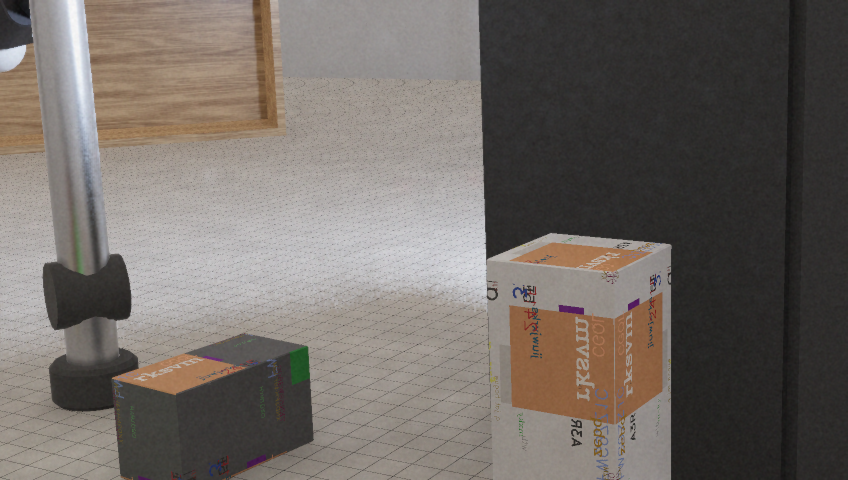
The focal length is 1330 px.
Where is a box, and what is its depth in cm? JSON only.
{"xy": [213, 410], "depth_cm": 91.5}
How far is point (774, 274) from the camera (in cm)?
74.1
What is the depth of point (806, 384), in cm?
74.3
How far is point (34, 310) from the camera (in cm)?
141.5
